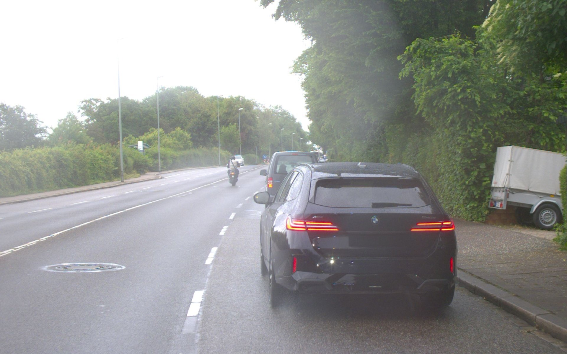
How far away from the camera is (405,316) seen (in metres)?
9.08

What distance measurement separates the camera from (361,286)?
9.13 m

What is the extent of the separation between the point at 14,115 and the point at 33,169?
620 inches

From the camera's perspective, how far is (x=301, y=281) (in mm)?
8880

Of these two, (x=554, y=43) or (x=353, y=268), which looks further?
(x=554, y=43)

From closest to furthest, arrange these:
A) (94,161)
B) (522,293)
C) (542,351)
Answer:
(542,351) → (522,293) → (94,161)

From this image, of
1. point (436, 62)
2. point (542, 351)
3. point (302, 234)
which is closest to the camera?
point (542, 351)

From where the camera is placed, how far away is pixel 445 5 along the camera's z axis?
90.7 feet

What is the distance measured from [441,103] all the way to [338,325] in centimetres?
1495

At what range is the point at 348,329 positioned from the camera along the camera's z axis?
9140mm

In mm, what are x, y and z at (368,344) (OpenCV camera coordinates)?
(769, 1513, 8990)

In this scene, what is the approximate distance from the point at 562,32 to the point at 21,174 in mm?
39165

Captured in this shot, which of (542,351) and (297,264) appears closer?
(542,351)

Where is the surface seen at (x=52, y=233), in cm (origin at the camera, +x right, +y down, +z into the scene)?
(-463, 121, 2042)

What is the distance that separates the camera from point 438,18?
90.3ft

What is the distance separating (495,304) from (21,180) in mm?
41812

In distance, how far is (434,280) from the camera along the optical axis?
9.12m

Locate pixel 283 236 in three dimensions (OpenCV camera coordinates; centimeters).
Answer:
(2, 56, 912)

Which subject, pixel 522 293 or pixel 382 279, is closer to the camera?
pixel 382 279

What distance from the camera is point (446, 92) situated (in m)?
22.5

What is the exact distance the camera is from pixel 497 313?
32.3 feet

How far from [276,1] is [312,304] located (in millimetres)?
24797

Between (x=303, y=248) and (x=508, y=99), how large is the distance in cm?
1572
